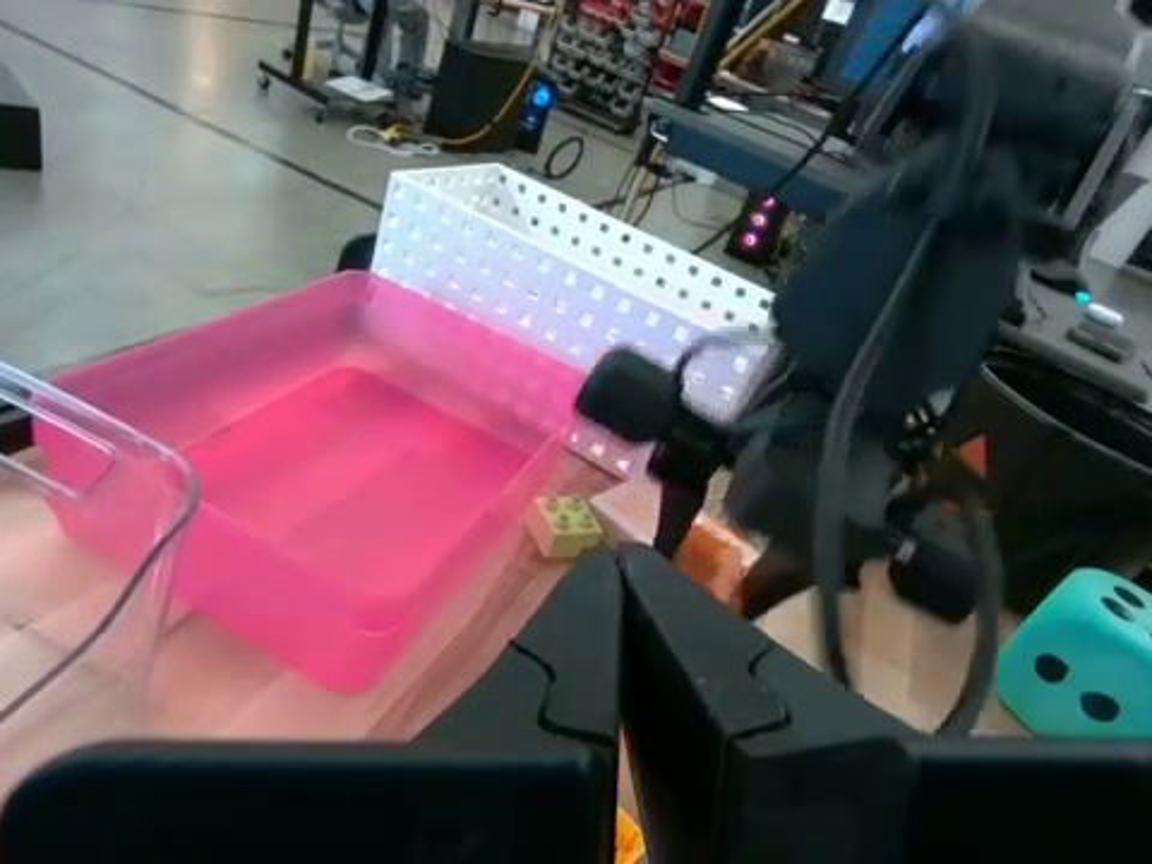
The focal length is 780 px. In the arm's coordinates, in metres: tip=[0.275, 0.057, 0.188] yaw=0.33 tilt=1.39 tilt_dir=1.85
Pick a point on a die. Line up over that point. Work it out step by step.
Die: at (1110, 663)
Spot straight below the gripper: below the image
Error right in the image ≈ 0.345 m
Error up in the image ≈ 0.207 m
Image right, in the arm's axes = (cos(yaw), sin(yaw)) = (cos(0.33), sin(0.33)) = (0.946, 0.324)
Image up, in the arm's axes = (-sin(yaw), cos(yaw)) = (-0.324, 0.946)
Move = error right × image right + error up × image up = 0.345 × (0.946, 0.324) + 0.207 × (-0.324, 0.946) = (0.259, 0.308) m
Goal = tip + move = (0.275, 0.057) + (0.259, 0.308) = (0.534, 0.365) m
Length of the move = √(0.259² + 0.308²) = 0.402 m
Lined up to begin with (within 0.02 m)? 0.402 ≥ 0.02, so no
